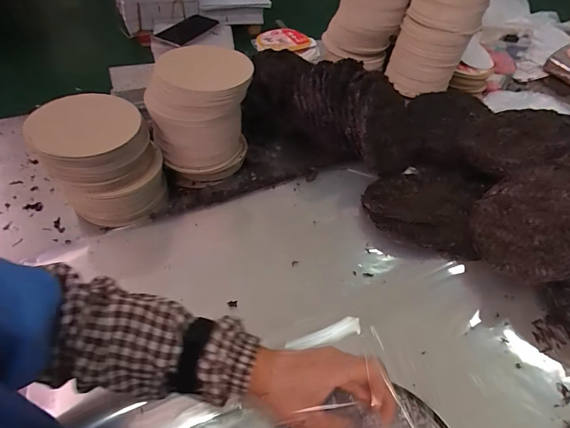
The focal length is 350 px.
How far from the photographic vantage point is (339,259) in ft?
1.901

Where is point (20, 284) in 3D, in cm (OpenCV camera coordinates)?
(-22.5, 6.0, 30.1)

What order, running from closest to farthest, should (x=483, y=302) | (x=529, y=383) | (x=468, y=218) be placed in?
1. (x=529, y=383)
2. (x=483, y=302)
3. (x=468, y=218)

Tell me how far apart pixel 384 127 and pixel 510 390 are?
18.92 inches

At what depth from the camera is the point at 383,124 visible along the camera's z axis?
27.53 inches

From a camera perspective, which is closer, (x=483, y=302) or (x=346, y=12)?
(x=483, y=302)

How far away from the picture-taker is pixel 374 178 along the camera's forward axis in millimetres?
738

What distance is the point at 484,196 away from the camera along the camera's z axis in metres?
0.630

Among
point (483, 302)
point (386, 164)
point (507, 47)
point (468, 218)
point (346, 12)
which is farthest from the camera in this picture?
point (507, 47)

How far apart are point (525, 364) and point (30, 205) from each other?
821mm

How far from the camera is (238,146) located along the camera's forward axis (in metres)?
0.649

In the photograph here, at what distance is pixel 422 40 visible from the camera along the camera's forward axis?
2.615ft

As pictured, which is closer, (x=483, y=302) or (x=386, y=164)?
(x=483, y=302)

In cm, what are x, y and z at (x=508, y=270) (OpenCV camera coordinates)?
(34.9, 8.8, 55.2)

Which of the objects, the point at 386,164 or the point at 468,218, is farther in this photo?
the point at 386,164

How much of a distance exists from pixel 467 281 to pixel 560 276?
0.409 ft

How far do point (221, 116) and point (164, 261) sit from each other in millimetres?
246

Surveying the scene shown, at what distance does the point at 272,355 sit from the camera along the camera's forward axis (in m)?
0.347

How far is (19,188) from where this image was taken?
24.97 inches

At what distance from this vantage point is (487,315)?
545 millimetres

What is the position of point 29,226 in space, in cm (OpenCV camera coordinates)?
(-42.6, 2.1, 59.1)

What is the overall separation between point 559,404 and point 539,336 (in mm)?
94

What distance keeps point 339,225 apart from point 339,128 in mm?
189
